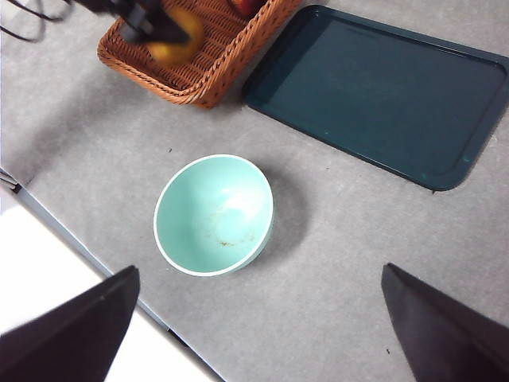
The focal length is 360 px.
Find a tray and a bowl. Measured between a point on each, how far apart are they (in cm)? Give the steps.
Tray: pixel (382, 95), depth ≈ 39.2 cm
Bowl: pixel (212, 215), depth ≈ 39.7 cm
Offset in the image plane ≈ 22.8 cm
Depth offset = 39.7 - 39.2 = 0.5 cm
Distance = sqrt(offset in the image plane^2 + depth offset^2) = sqrt(22.8^2 + 0.5^2) = 22.8 cm
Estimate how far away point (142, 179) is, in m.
0.44
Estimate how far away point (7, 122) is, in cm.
55.8
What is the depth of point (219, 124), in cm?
44.3
